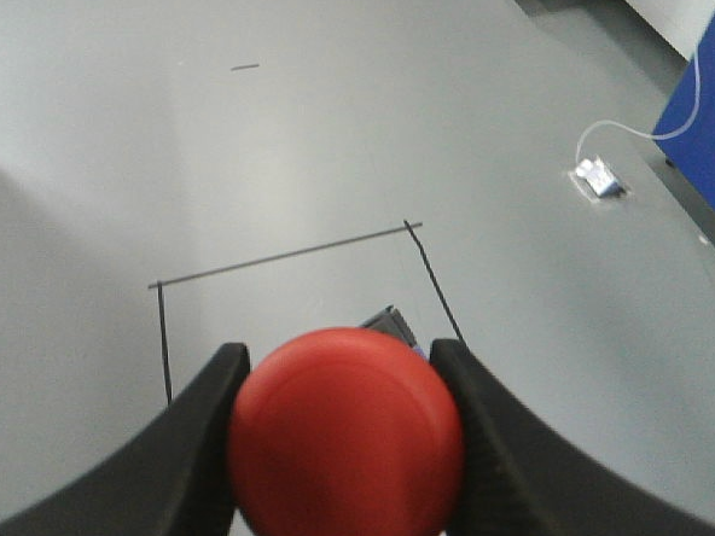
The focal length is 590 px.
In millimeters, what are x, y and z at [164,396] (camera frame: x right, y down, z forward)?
(-381, 254, 1192)

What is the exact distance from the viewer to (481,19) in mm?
1921

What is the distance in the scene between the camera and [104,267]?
1.369 meters

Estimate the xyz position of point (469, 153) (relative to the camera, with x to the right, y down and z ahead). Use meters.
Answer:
(0.297, -0.304, 1.578)

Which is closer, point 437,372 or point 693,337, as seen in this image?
point 437,372

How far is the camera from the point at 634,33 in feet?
6.113

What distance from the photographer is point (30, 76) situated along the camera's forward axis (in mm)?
1768

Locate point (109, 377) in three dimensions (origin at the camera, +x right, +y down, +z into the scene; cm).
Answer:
(-50.3, 22.1, 121.7)

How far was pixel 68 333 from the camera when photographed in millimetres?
1272

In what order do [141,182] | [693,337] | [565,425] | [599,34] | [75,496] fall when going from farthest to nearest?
[599,34], [141,182], [693,337], [565,425], [75,496]

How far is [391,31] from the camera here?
1.889 meters

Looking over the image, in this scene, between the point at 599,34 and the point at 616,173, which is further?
the point at 599,34

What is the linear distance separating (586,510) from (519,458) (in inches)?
0.50

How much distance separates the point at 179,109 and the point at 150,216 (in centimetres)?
40.1

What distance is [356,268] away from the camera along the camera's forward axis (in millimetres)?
1369

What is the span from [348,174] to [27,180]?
83.4 centimetres

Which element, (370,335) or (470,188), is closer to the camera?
(370,335)

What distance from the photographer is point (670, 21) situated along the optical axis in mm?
1816

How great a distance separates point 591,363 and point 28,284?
123.2 centimetres

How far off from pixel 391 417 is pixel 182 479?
3.8cm

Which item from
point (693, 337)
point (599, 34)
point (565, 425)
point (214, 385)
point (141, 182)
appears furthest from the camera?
point (599, 34)

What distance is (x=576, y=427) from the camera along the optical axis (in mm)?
1168

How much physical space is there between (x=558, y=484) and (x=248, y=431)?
2.00 inches
